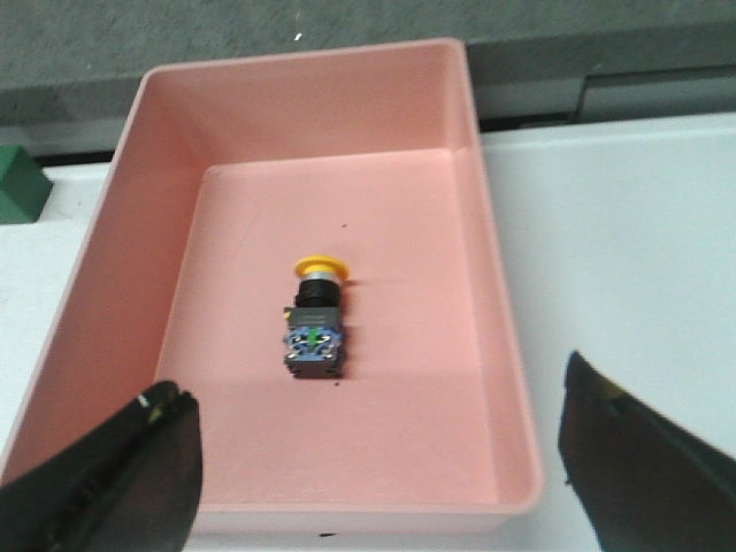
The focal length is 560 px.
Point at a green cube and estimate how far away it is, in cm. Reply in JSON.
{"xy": [24, 184], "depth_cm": 47.9}
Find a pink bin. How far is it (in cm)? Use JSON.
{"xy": [257, 163], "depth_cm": 49.3}
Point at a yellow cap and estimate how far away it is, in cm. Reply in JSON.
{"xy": [315, 263], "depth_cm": 38.2}
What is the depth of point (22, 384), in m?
0.398
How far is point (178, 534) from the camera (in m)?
0.109
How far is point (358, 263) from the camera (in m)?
0.420
